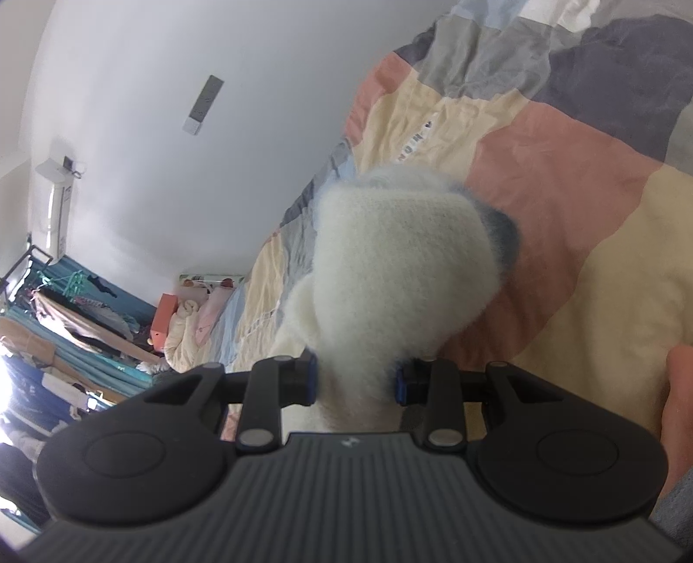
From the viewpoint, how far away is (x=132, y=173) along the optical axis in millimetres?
1585

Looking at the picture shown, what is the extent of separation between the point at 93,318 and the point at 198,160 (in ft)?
3.732

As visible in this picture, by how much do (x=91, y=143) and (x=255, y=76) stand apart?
1.152 meters

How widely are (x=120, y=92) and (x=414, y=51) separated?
169.9 cm

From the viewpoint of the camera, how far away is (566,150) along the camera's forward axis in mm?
190

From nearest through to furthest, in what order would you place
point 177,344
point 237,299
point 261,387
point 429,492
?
point 429,492
point 261,387
point 237,299
point 177,344

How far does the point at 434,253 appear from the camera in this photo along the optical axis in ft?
0.341

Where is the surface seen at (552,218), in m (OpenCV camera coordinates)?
(0.139, -0.041, 0.184)

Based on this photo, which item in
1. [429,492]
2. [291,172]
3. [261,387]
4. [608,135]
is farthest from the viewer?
[291,172]

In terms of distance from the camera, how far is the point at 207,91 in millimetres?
1350

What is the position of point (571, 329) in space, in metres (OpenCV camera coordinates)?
(0.125, 0.028, 0.147)

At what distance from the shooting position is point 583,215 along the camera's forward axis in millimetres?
162

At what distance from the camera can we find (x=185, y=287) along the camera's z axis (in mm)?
2113

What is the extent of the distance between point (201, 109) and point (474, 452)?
6.016 feet

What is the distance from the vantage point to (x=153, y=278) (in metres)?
2.125

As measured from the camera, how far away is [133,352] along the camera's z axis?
1540mm

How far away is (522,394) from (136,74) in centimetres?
200.2

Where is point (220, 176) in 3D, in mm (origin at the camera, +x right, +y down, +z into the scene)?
(-723, -593, 1679)

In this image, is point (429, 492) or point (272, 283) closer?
point (429, 492)

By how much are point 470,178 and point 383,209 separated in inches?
8.16

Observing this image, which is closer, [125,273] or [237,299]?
[237,299]

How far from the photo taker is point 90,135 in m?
1.370
